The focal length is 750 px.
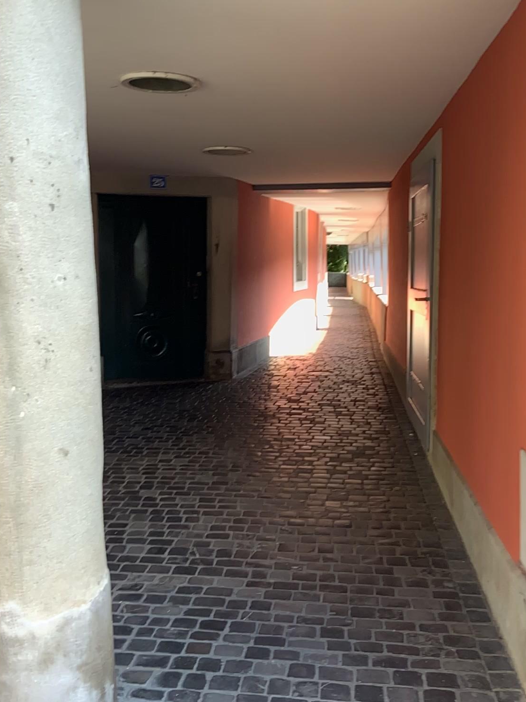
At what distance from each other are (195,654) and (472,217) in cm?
223

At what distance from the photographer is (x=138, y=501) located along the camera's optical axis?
4.04 meters

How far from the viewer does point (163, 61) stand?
320cm

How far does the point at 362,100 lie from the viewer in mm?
3993

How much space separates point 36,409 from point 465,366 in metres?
2.33

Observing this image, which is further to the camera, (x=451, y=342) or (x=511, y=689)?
(x=451, y=342)

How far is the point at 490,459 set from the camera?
2.98 metres

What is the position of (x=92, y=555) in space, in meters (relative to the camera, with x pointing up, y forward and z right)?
(-0.56, 2.11, -0.47)

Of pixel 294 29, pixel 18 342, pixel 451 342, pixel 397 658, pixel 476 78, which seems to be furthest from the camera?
pixel 451 342

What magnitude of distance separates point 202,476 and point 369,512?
41.9 inches

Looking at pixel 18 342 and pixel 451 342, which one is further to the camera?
pixel 451 342

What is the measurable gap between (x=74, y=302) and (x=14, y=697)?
1039 mm

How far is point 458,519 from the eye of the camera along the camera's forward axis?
144 inches

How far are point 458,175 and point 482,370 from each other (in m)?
1.14

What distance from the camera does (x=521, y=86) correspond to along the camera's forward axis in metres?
2.43

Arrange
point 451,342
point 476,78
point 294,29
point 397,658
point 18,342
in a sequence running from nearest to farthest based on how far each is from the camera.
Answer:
point 18,342
point 397,658
point 294,29
point 476,78
point 451,342

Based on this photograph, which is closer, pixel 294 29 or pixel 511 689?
pixel 511 689

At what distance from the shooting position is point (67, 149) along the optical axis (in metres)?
1.96

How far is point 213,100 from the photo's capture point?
13.2 ft

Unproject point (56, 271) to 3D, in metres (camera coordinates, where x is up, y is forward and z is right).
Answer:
(0.21, 1.95, -0.53)

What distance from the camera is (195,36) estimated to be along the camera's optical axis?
2821mm

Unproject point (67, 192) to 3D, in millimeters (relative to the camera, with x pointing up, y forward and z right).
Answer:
(411, 1950, -507)

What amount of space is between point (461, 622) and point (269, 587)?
29.8 inches
